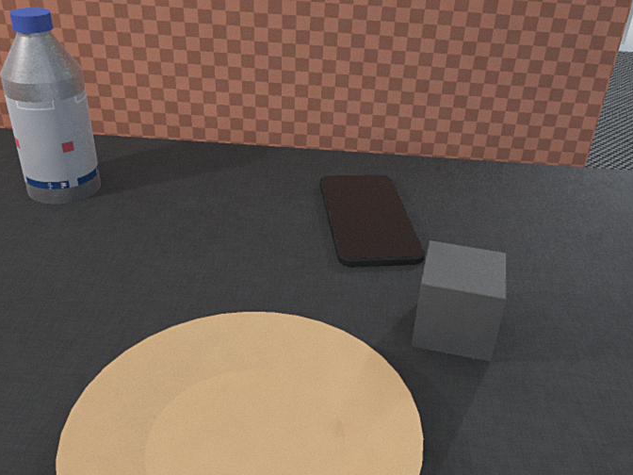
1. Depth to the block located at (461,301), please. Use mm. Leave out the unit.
403
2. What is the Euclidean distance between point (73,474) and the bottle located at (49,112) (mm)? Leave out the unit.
322
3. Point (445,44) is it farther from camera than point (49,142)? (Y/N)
Y.
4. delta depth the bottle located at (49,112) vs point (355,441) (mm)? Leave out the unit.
179
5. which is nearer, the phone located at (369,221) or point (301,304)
point (301,304)
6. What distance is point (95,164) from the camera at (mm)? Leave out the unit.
592
